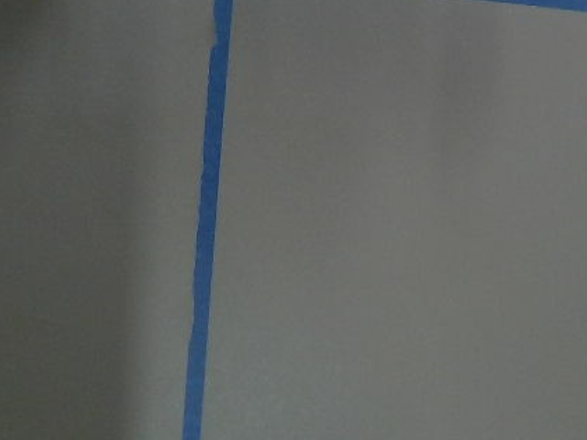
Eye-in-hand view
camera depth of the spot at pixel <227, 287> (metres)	0.36
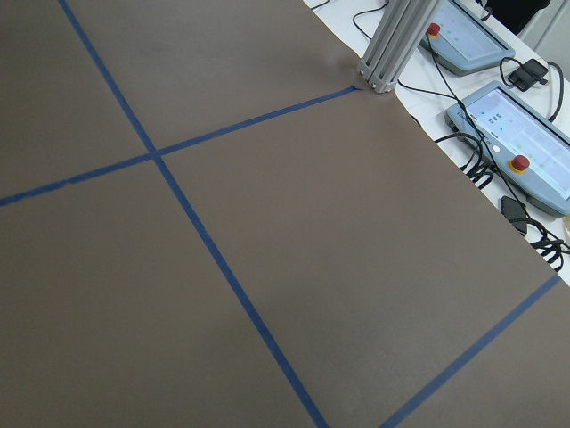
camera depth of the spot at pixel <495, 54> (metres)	1.00
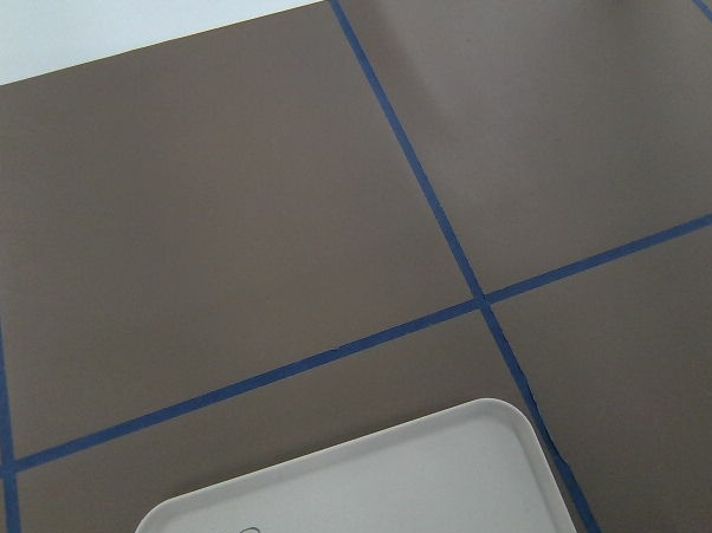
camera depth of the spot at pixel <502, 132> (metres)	0.55
